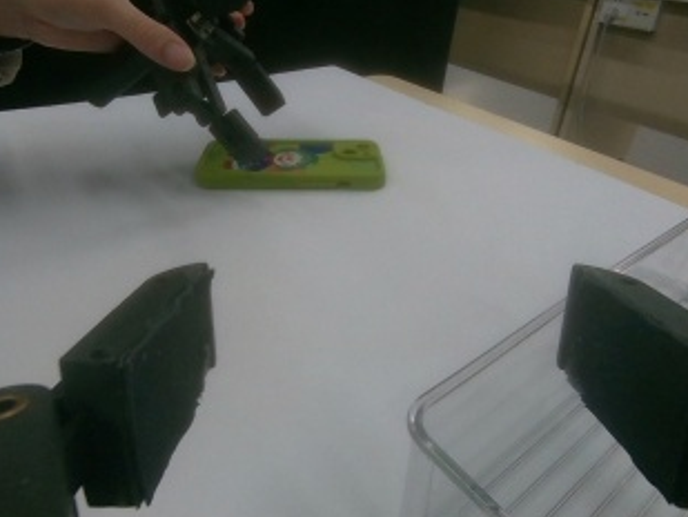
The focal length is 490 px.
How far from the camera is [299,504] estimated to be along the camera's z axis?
0.181 meters

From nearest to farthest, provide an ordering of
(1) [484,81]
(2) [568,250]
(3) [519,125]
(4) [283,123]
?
1. (2) [568,250]
2. (4) [283,123]
3. (3) [519,125]
4. (1) [484,81]

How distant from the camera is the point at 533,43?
1.730 m

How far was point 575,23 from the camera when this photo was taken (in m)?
1.580

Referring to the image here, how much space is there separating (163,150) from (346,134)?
176 millimetres

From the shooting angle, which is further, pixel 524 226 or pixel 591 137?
pixel 591 137

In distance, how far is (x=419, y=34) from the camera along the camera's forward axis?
4.823 feet

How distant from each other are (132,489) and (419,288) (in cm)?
23.8

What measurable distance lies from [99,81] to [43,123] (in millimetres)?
163

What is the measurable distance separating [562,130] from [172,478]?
1853mm

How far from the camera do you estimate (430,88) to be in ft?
5.065

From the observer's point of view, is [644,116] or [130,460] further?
[644,116]

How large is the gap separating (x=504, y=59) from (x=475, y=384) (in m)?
1.971

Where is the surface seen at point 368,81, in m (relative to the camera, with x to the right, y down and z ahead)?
(0.033, -0.235, 0.641)

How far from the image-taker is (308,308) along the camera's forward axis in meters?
0.272

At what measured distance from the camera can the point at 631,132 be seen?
1582 mm

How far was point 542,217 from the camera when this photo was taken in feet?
1.209

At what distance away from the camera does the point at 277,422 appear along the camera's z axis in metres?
0.210

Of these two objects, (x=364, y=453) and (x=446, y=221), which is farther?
(x=446, y=221)

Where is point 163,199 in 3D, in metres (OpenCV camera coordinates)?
(-0.137, -0.045, 0.369)

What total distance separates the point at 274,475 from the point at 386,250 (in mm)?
170

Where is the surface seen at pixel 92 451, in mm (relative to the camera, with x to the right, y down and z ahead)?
(-34, 26, 64)

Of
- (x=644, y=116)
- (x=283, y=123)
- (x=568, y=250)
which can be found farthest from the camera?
(x=644, y=116)
